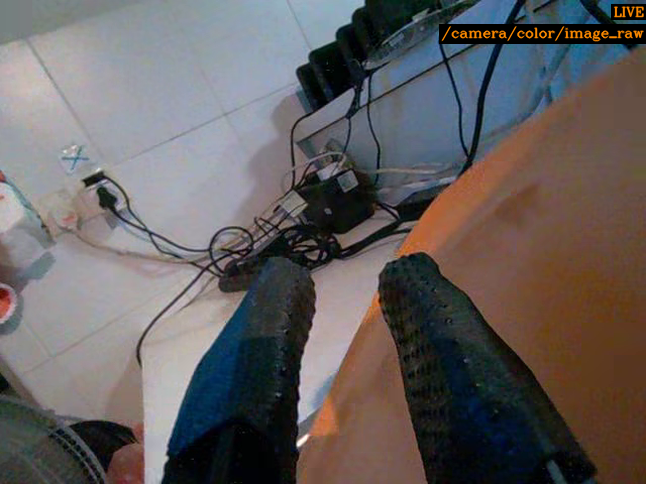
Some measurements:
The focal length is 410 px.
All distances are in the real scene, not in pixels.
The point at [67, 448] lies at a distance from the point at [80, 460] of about 3 centimeters.
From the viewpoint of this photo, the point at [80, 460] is 53 centimeters away.
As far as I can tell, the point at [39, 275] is 74 centimeters from the camera.
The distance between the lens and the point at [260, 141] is 89 centimeters.
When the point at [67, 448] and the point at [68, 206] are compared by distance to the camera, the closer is the point at [67, 448].
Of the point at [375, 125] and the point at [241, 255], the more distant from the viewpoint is the point at [241, 255].
